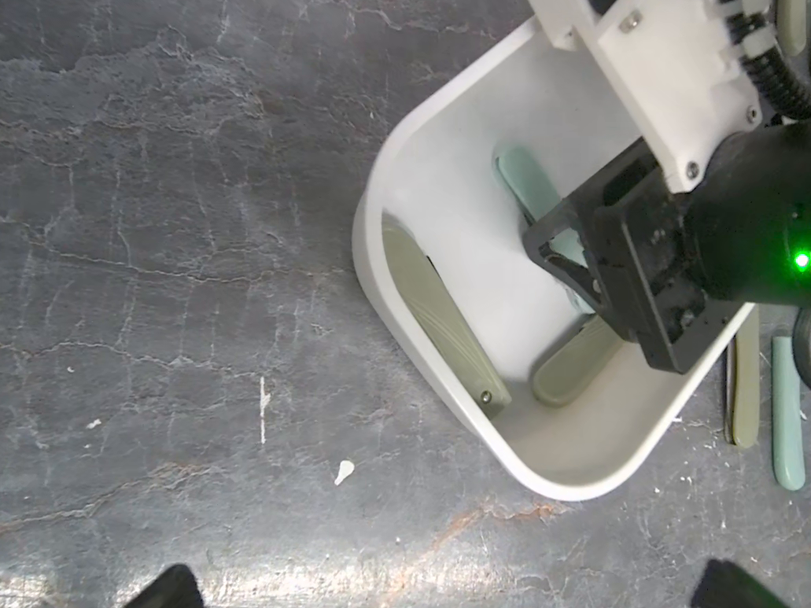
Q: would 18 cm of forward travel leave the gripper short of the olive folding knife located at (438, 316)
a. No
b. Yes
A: a
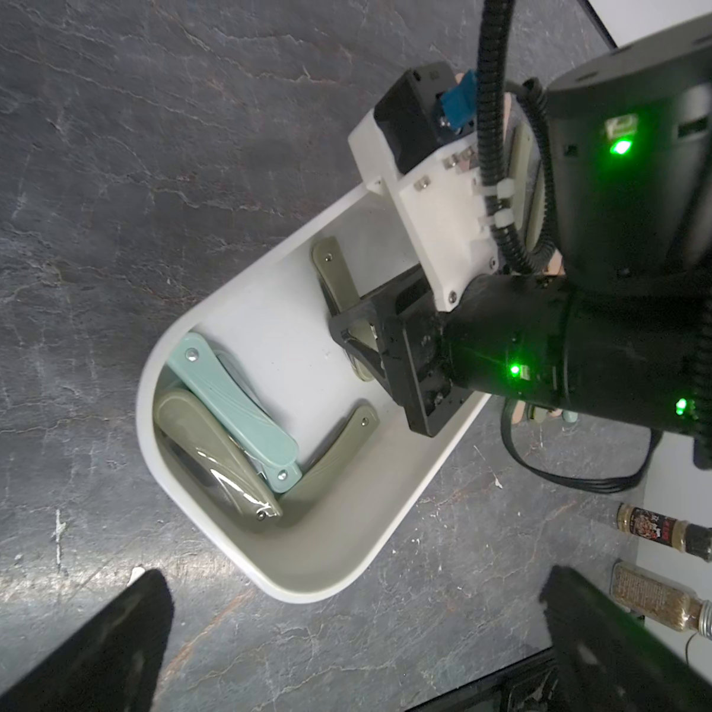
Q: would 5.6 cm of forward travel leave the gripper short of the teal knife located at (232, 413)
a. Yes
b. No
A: a
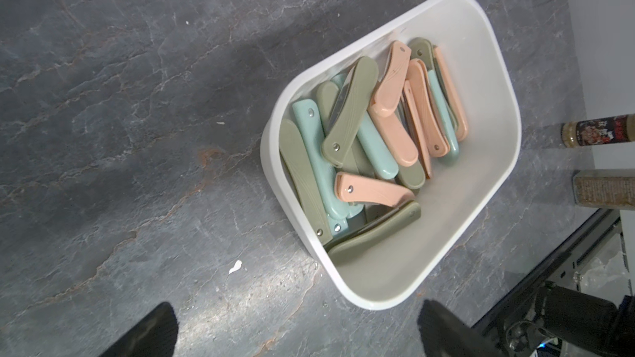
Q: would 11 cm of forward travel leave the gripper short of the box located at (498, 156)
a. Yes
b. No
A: a
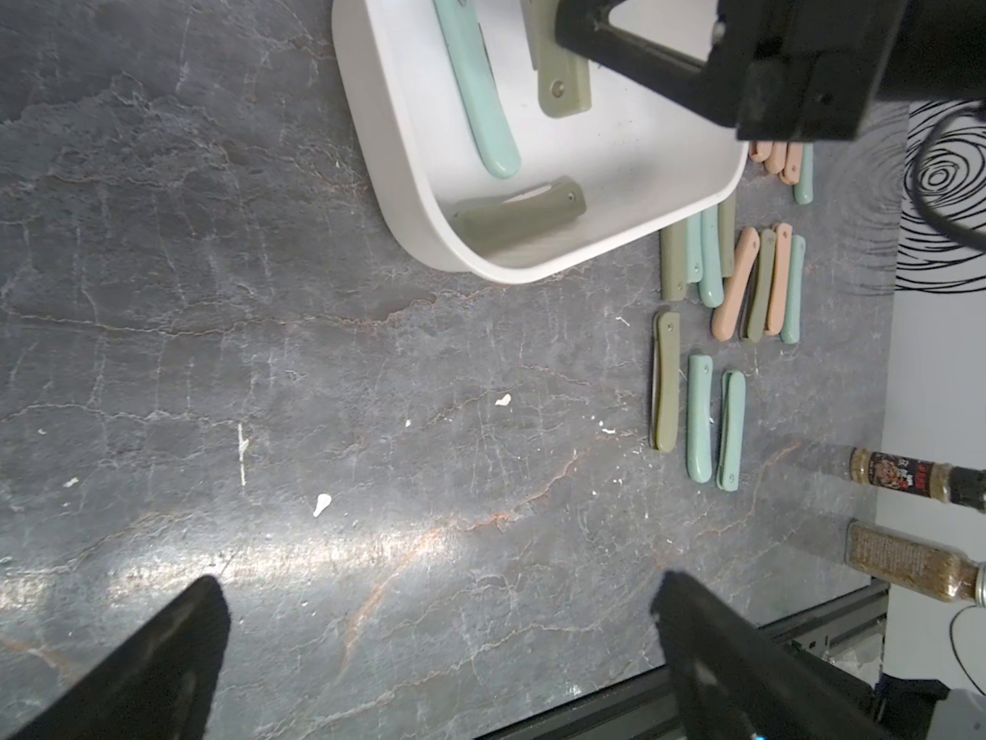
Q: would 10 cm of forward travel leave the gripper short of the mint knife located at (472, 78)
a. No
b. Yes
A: b
